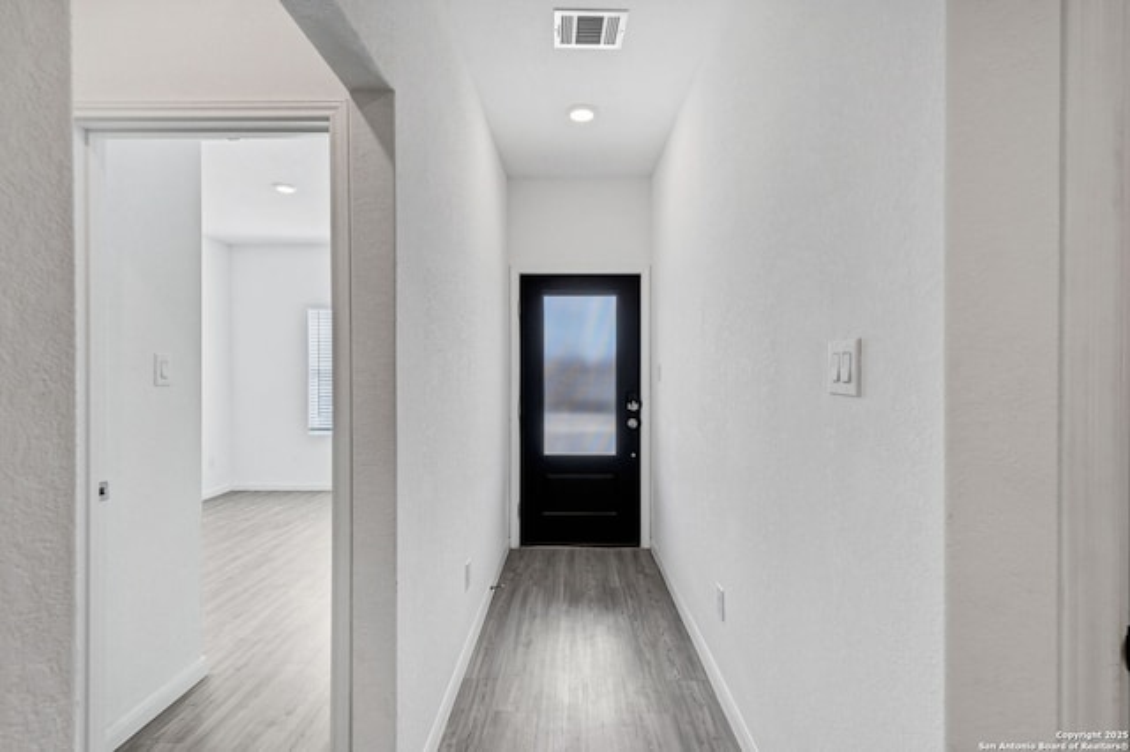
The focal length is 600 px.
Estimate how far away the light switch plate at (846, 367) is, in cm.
126.8
